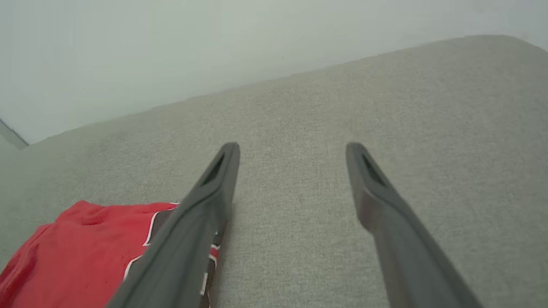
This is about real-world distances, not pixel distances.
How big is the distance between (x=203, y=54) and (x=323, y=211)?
1.817ft

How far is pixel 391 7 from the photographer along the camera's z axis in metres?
0.534

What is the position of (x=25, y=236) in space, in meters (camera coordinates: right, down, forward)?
(-0.320, 0.107, 0.353)

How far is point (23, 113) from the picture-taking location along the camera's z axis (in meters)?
0.854

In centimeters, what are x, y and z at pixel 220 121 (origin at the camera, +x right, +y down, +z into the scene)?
(-8.2, -5.1, 41.1)

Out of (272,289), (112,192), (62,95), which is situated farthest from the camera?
(62,95)

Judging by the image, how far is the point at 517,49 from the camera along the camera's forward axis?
34.6 centimetres

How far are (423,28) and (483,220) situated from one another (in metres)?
0.517

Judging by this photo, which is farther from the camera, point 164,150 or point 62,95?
point 62,95

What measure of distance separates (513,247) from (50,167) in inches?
25.69

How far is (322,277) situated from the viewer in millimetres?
209

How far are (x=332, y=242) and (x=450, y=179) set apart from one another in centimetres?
12.0

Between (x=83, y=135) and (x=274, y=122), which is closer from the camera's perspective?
(x=274, y=122)

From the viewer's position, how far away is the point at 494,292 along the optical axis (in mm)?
169

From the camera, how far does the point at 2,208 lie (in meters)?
0.433

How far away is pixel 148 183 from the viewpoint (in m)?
0.351

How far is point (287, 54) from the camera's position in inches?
24.76

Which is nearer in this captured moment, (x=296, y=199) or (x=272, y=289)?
(x=272, y=289)

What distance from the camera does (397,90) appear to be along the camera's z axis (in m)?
0.338

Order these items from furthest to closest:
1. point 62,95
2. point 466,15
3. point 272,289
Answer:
point 62,95 > point 466,15 > point 272,289

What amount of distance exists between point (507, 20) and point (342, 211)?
0.634 m

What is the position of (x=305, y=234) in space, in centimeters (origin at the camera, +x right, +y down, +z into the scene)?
(2.8, 6.9, 23.4)

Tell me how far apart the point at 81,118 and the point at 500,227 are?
3.336ft
